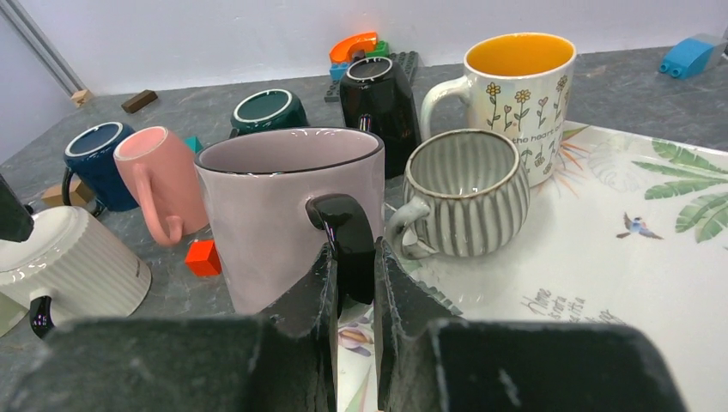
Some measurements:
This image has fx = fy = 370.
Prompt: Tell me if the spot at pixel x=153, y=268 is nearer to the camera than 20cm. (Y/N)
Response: N

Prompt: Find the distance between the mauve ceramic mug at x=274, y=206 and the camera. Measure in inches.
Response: Depth: 5.7in.

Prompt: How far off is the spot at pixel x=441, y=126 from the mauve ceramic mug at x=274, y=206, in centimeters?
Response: Roughly 36.2cm in a straight line.

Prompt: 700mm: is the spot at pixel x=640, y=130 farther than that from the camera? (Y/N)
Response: N

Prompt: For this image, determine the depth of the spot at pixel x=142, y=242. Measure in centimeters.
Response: Close to 42.5cm.

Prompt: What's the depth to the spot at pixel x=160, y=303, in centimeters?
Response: I'd estimate 35.7cm.

